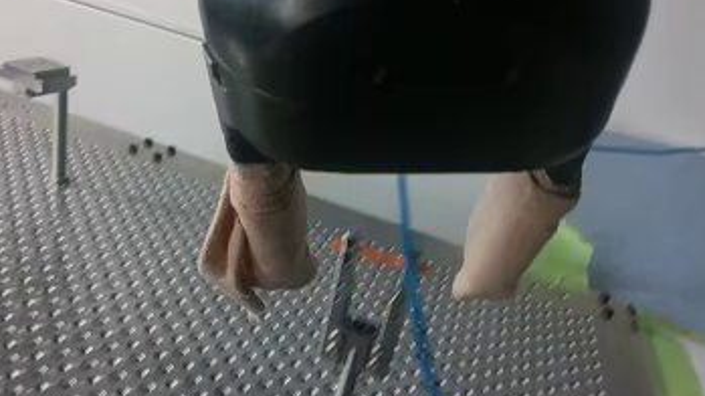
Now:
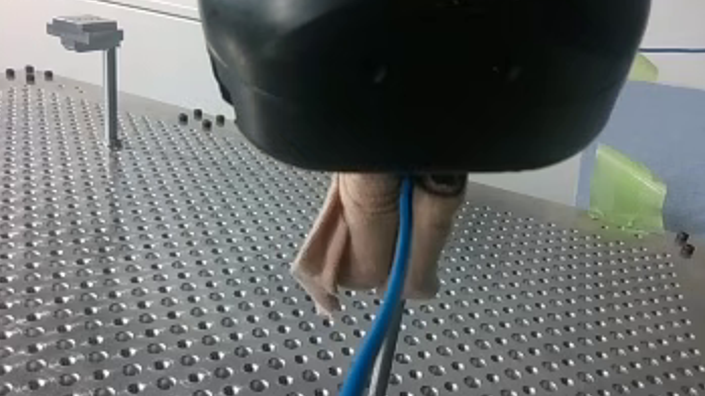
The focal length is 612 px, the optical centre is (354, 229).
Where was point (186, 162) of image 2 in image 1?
[136, 204]
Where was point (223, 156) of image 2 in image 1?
[174, 196]
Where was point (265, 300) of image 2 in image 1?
[212, 373]
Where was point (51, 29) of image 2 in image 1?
[3, 72]
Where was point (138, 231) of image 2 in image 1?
[86, 291]
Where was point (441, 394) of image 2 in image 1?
out of view
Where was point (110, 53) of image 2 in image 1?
[61, 95]
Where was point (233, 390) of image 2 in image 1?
out of view
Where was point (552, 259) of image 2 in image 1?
[485, 323]
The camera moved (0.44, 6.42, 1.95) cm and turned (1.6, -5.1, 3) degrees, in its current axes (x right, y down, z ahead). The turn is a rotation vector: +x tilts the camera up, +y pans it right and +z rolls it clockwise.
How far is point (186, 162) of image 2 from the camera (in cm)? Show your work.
Same point in image 1: (136, 204)
Lens distortion: small
With the camera's turn undone = (136, 204) rotated by (-1.6, 5.1, -3) degrees = (195, 231)
Shift in y = 231 - 162 = 69 px
Pixels from centre = 231 - 229 = 2 px
Depth = (focal length · move down - pixels from centre · move ahead) / shift = (612 · 6.42 - 2 · 1.95) / 69 = (3929.04 - 3.9) / 69 = 3925.14 / 69 = 56.9 cm
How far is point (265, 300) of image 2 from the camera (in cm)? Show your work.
Same point in image 1: (212, 373)
Lens distortion: small
With the camera's turn undone = (212, 373) rotated by (-1.6, 5.1, -3) degrees = (276, 394)
Shift in y = 394 - 300 = 94 px
Pixels from centre = 394 - 229 = 165 px
Depth = (focal length · move down - pixels from centre · move ahead) / shift = (612 · 6.42 - 165 · 1.95) / 94 = (3929.04 - 321.75) / 94 = 3607.29 / 94 = 38.4 cm
